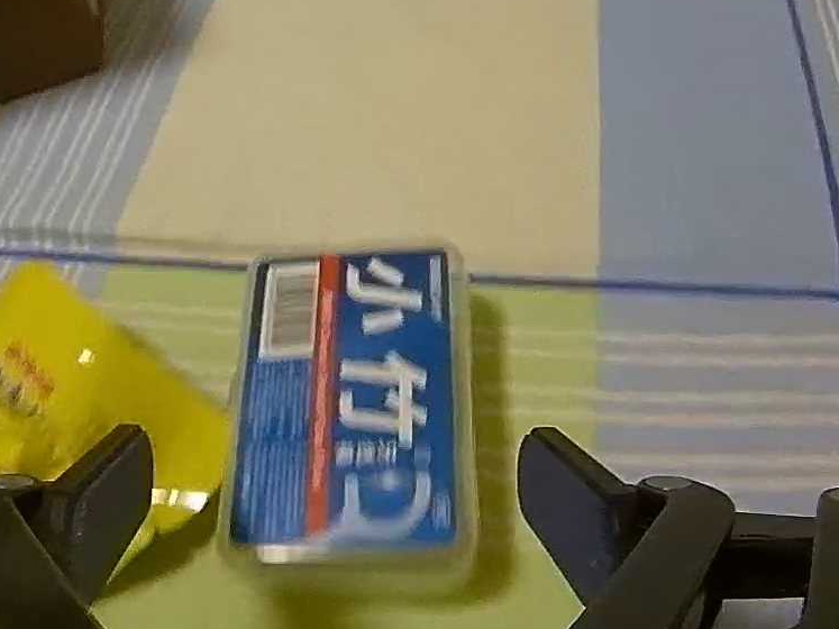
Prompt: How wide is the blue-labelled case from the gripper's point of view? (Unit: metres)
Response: roughly 0.05 m

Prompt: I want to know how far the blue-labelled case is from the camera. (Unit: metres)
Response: roughly 0.18 m

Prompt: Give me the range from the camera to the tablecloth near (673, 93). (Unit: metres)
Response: roughly 0.26 m

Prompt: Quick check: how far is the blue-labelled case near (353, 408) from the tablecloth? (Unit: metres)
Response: roughly 0.16 m

